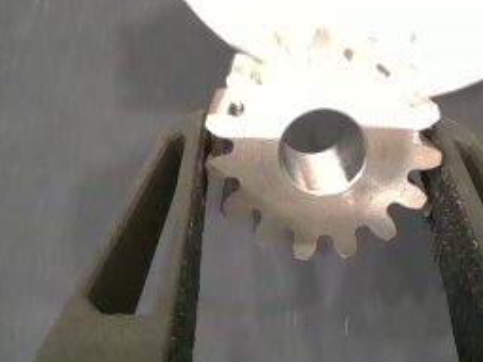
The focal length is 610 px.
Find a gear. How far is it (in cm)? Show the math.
Pixel: (319, 98)
Edges: (318, 33), (328, 234)
Span in the image = √((328 − 318)² + (234 − 33)²) = 201 px
Actual span ≈ 3.6 cm
Distance = focal length × actual span ÷ span in the image = 610 × 3.6 ÷ 201 = 10.9 cm
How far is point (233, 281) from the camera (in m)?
0.18
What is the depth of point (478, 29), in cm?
16.9
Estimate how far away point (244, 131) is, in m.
0.11
